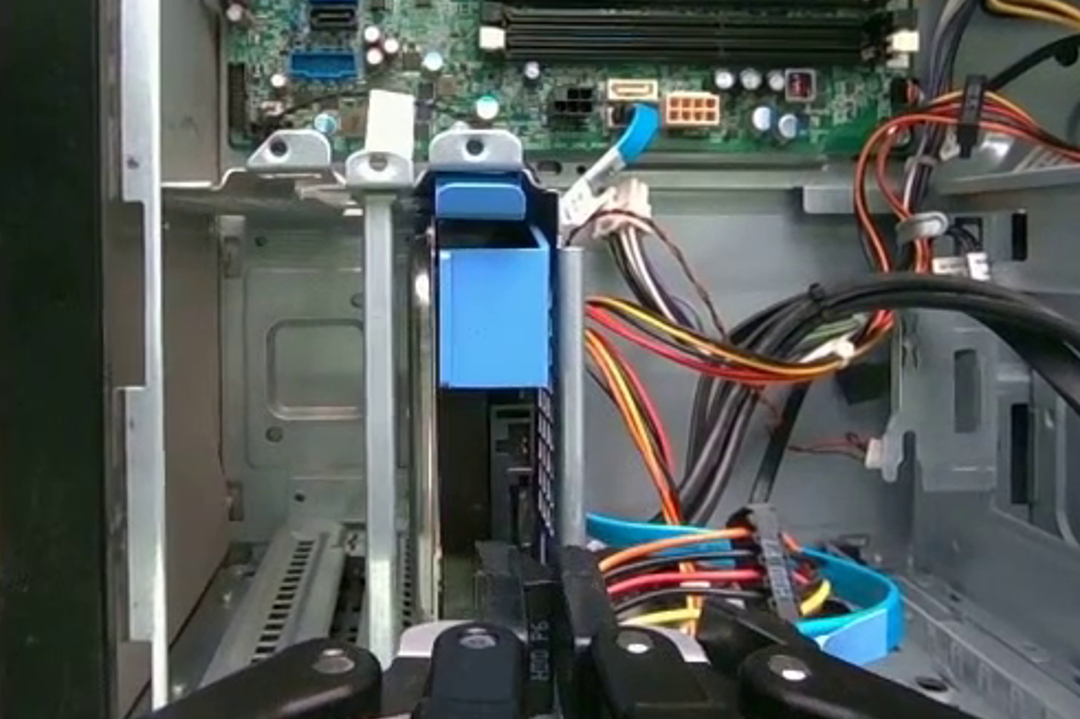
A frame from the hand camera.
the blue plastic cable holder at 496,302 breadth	2.2 cm
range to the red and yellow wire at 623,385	27.1 cm
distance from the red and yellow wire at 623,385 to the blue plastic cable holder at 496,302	11.7 cm
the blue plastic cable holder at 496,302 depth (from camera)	16.7 cm
